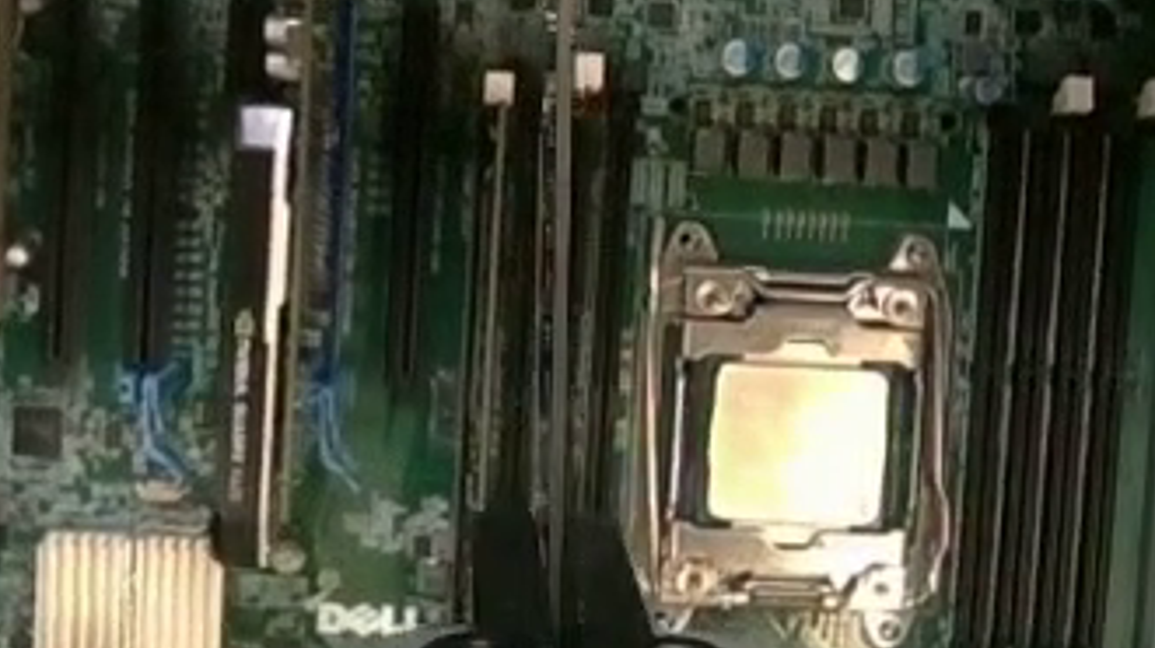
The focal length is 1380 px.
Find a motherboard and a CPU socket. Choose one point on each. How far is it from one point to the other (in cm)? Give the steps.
Motherboard: pixel (628, 180), depth ≈ 32.8 cm
CPU socket: pixel (789, 397), depth ≈ 32.9 cm
Offset across the image ≈ 6.5 cm
Depth offset = 32.9 - 32.8 = 0.1 cm
Straight-line distance = √(offset across the image² + depth offset²) = √(6.5² + 0.1²) = 6.5 cm
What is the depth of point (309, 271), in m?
0.278
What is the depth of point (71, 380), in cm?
33.0
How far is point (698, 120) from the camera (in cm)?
33.3
